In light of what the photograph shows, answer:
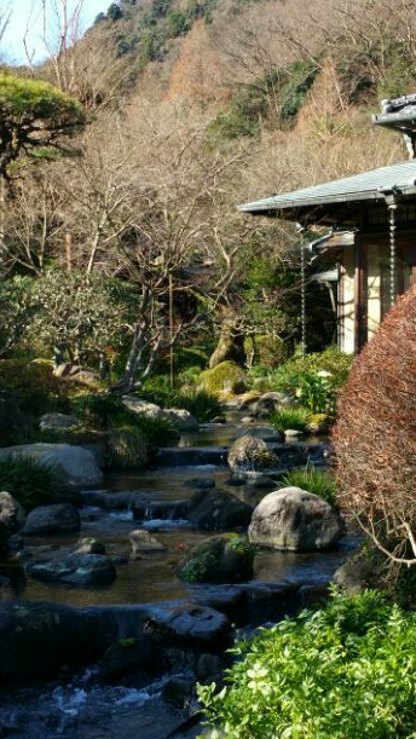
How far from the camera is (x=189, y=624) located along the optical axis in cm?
805

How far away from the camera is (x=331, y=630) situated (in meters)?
5.98

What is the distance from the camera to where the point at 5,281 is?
17.0 m

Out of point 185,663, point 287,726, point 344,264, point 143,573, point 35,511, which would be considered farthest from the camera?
point 344,264

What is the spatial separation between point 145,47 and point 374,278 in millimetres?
48421

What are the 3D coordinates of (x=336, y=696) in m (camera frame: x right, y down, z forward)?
(0.65, 1.64, 5.25)

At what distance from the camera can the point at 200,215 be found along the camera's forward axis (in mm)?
25038

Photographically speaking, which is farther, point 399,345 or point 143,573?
point 143,573

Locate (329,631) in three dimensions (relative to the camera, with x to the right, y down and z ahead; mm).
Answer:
(698, 1503, 5985)

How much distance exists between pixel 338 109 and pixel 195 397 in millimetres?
21809

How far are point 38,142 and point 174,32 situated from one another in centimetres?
4968

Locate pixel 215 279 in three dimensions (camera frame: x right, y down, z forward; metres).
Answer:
(0.22, -2.34, 27.45)

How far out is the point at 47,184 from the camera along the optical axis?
24.8 metres

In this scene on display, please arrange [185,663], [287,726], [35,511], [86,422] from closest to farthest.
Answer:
[287,726] < [185,663] < [35,511] < [86,422]

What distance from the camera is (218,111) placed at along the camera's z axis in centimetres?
4364

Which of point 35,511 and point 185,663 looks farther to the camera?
point 35,511

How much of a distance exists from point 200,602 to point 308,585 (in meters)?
1.05

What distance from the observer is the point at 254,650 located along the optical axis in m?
6.15

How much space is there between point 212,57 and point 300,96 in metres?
10.1

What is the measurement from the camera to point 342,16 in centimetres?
4248

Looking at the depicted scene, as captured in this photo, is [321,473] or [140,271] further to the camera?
[140,271]

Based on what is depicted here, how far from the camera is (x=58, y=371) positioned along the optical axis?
19233 millimetres

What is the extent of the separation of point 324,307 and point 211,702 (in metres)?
22.6
